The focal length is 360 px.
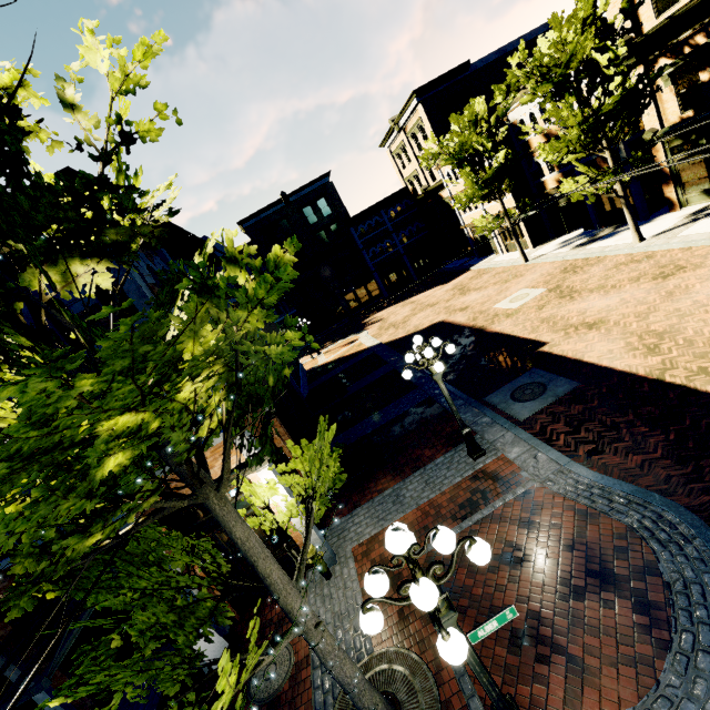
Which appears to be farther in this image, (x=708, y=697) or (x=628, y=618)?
(x=628, y=618)

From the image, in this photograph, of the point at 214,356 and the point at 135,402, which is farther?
the point at 214,356

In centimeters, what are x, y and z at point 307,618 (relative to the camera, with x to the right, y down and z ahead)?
(-63, 349, 471)

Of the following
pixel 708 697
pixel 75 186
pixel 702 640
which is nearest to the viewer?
pixel 75 186

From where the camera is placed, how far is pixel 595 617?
5215mm

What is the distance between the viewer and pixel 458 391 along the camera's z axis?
13000mm

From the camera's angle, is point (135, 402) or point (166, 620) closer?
point (135, 402)

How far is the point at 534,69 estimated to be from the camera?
1452cm

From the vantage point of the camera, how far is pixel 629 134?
15.2 metres

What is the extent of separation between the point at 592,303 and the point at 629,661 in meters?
12.6

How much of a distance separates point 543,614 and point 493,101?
1909 cm

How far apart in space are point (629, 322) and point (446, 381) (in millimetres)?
6377

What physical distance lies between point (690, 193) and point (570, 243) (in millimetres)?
5893

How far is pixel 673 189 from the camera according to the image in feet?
57.5

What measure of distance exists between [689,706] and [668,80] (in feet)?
73.0

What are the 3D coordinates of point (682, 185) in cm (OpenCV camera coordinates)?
(1604, -828, 1738)

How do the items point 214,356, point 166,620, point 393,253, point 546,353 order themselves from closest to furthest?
point 214,356, point 166,620, point 546,353, point 393,253

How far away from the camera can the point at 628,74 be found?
14859 mm

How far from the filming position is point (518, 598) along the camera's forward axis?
5.87m

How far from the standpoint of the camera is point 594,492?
687cm

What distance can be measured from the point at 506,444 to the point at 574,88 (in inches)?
627

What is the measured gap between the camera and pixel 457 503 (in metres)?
8.36

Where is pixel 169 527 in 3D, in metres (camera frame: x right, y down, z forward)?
(-4.21, 3.91, 8.05)
